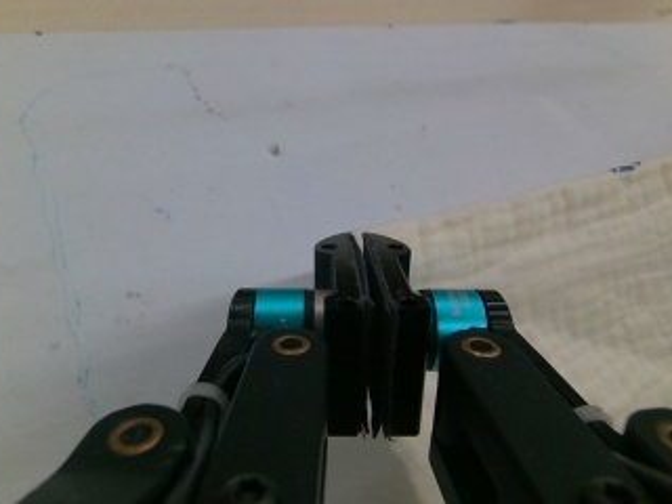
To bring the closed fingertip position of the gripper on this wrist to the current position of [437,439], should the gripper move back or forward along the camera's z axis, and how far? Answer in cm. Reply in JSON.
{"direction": "back", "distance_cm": 3.8}

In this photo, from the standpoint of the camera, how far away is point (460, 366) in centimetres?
6.8

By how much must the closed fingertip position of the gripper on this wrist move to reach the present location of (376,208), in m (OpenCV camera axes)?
(0.013, -0.026, 0.082)

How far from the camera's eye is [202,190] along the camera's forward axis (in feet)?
0.577

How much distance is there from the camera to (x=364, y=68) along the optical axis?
0.258 meters

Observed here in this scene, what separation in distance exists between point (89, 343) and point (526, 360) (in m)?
0.119

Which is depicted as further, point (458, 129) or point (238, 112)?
point (458, 129)

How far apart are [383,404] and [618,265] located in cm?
17.2

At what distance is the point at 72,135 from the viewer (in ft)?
0.570

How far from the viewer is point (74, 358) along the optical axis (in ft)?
0.419

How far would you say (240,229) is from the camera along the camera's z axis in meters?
0.170

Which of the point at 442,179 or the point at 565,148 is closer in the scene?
the point at 442,179

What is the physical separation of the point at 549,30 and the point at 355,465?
363 mm

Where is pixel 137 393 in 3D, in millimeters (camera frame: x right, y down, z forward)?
(-57, 41, 127)

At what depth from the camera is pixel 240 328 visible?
0.083 meters

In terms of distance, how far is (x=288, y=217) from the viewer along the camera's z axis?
18.0 centimetres

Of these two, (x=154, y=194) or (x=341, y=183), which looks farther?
(x=341, y=183)

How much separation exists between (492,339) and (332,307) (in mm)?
27

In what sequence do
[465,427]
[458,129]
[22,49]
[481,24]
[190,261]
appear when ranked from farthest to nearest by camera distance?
[481,24]
[458,129]
[22,49]
[190,261]
[465,427]

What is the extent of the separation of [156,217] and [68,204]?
3.0 centimetres

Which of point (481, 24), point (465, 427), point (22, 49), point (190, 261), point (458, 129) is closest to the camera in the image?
point (465, 427)

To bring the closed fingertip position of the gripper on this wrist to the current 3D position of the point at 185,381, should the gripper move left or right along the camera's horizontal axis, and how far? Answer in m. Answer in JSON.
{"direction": "left", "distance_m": 0.049}

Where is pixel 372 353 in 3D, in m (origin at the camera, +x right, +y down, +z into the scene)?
(0.007, 0.019, 0.085)

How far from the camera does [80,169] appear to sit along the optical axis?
16.6cm

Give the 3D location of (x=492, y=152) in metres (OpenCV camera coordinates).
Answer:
(0.082, -0.053, 0.244)

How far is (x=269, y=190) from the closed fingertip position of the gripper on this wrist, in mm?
85

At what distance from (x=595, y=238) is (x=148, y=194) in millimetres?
192
